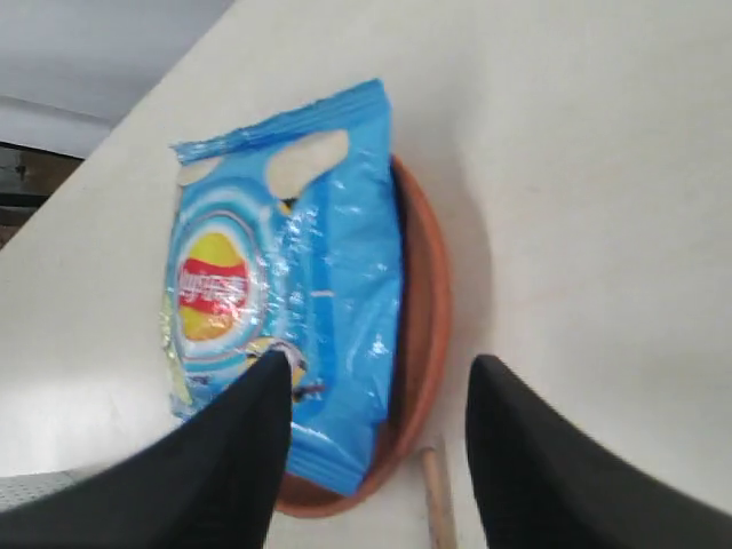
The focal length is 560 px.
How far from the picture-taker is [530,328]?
161 mm

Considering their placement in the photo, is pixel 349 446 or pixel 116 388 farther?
pixel 116 388

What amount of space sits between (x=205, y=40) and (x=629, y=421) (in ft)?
0.96

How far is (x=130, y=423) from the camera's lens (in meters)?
0.35

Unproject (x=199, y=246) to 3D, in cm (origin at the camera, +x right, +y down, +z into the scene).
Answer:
(-6.1, -0.2, 20.7)

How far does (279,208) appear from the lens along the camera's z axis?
18.5 centimetres

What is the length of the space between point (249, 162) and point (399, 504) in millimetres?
128

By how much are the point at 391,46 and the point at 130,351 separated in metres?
0.26

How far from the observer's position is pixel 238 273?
19.3cm

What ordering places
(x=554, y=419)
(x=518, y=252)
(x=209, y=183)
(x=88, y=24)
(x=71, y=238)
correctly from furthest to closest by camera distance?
(x=88, y=24), (x=71, y=238), (x=209, y=183), (x=518, y=252), (x=554, y=419)

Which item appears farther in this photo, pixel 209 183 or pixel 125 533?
pixel 209 183

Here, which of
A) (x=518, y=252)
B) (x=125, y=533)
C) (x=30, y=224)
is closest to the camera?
(x=125, y=533)

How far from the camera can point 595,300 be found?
14.8 cm

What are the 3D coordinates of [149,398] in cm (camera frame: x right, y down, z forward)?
(-12.8, 8.7, 33.8)

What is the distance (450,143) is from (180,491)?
14.7cm

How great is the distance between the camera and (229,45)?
0.30 meters

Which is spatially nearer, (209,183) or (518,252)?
(518,252)

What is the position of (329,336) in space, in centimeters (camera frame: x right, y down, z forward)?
(-1.1, 2.7, 17.8)

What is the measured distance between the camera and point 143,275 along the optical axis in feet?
1.18

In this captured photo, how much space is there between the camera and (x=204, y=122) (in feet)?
1.04

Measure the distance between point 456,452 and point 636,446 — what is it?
5.6 cm

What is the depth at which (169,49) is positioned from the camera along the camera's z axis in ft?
2.92
